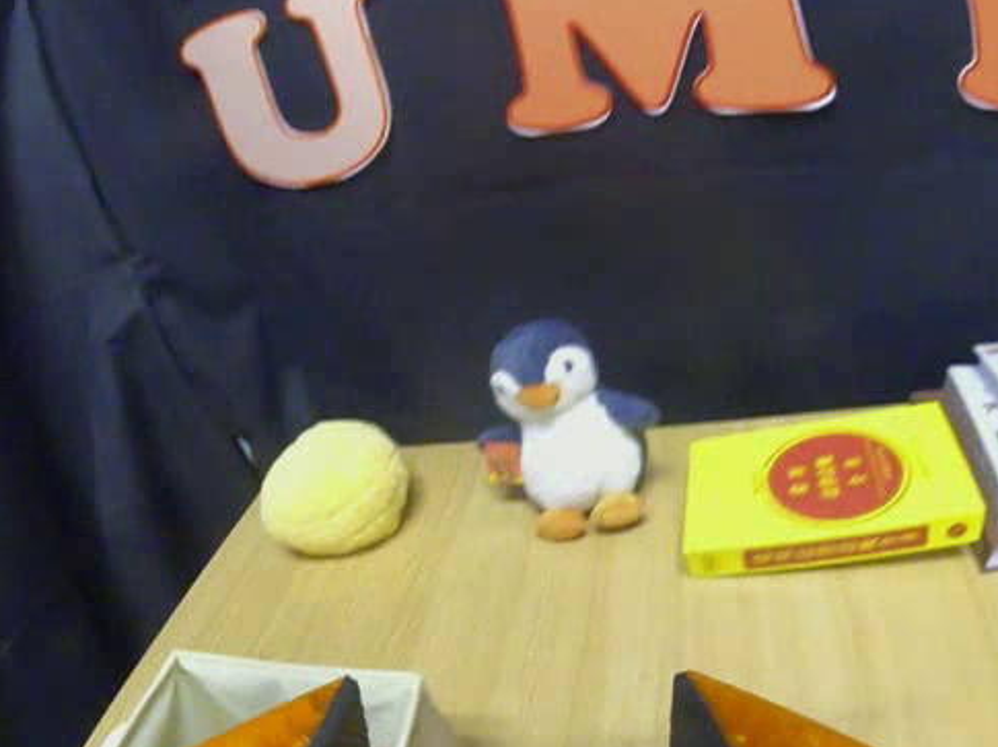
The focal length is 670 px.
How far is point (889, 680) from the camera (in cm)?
40.3
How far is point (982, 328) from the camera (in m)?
0.654
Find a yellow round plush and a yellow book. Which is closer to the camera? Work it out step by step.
Yellow round plush: pixel (338, 474), depth: about 64.9 cm
Yellow book: pixel (842, 488), depth: about 52.9 cm
Comparison: 52.9 < 64.9
Answer: yellow book
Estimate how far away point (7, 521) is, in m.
0.758
